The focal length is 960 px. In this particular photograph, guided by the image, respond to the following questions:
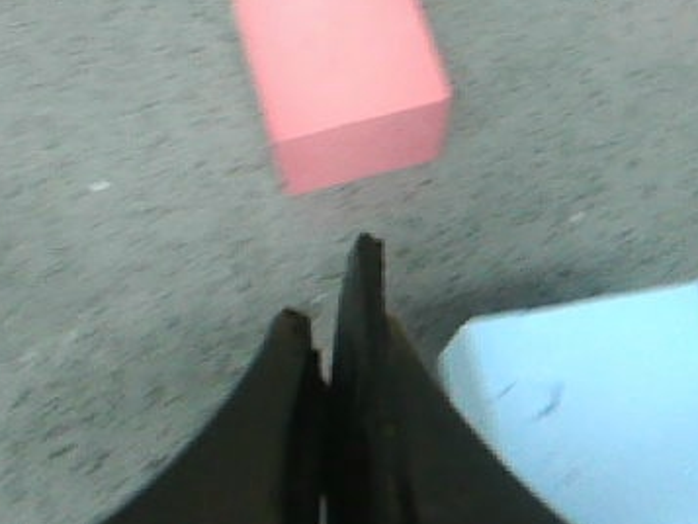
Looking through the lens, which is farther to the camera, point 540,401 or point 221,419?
point 540,401

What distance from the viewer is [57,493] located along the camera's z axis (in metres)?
0.340

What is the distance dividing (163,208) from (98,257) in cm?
3.0

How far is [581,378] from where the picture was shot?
23.2 centimetres

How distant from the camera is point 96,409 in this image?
34.7 cm

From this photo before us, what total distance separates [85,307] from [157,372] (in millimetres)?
37

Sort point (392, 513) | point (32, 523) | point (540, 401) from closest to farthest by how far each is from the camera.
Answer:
point (392, 513) → point (540, 401) → point (32, 523)

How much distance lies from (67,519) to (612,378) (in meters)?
0.200

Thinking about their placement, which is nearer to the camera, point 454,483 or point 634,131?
point 454,483

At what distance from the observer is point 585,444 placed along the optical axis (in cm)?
22.8

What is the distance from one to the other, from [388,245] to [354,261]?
0.236 meters

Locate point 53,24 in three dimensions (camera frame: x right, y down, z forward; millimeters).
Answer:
(-121, -97, 385)

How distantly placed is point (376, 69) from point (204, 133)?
8.9 cm

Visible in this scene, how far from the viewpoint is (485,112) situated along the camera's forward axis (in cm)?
37.7

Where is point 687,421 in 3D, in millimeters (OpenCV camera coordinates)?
(79, 37, 230)

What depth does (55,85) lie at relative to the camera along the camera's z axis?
1.241ft

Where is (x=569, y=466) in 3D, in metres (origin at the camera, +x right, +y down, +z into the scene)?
(0.051, 0.046, 0.227)

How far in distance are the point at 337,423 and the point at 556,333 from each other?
12.6 centimetres

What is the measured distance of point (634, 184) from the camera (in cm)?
37.0

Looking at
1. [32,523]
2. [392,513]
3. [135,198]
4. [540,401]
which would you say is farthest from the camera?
[135,198]

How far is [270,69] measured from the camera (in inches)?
12.45

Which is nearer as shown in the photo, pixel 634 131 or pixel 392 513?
pixel 392 513

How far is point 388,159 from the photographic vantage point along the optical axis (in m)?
0.357
